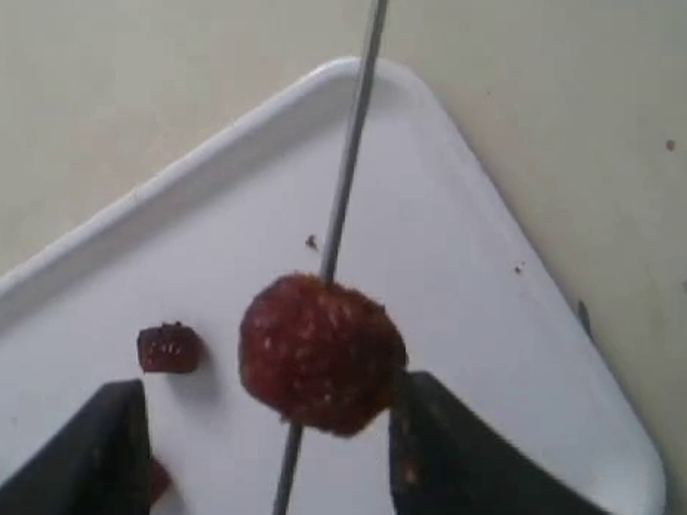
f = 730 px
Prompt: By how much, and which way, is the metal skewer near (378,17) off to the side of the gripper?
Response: 42 millimeters right.

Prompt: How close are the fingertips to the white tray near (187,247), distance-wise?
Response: 176 millimeters.

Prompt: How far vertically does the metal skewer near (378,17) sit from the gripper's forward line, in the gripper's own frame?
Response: 54 millimeters up.

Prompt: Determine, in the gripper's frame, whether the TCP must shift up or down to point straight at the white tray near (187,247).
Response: Down.

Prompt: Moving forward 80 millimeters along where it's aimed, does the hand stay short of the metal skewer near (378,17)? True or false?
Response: True.

